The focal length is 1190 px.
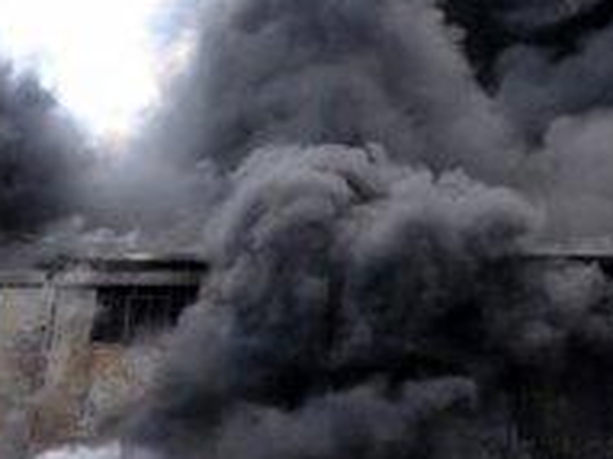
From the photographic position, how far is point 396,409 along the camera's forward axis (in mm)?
17518

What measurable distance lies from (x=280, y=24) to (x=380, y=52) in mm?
2223

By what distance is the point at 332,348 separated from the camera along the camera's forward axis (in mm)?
18555

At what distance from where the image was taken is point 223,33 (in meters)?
26.6

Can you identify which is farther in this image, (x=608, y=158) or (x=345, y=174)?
(x=608, y=158)

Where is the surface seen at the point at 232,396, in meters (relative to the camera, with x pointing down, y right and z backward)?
(2.54, -1.09, -18.41)

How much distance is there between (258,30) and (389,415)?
11489 mm

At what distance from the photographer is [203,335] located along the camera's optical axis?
18993 mm

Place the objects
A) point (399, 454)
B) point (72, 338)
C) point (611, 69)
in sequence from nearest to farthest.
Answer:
point (399, 454) → point (72, 338) → point (611, 69)

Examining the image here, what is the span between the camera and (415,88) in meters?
25.4

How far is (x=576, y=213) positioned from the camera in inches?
913

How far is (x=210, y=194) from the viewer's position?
2482cm

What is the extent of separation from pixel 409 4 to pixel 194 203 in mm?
6269

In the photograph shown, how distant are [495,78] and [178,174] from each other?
8.48 meters

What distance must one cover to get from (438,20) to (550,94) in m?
3.21

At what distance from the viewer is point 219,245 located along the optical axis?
2048 centimetres

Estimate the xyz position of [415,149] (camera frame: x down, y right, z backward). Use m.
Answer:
(-1.65, 2.26, -24.57)

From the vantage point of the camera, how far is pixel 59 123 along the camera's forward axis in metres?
28.0

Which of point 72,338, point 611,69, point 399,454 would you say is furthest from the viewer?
point 611,69

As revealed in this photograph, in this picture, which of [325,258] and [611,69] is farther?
[611,69]

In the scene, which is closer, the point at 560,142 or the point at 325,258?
the point at 325,258

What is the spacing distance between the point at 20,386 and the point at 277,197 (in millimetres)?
5848

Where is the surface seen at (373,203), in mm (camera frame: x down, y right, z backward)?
(-423, 1141, -19907)
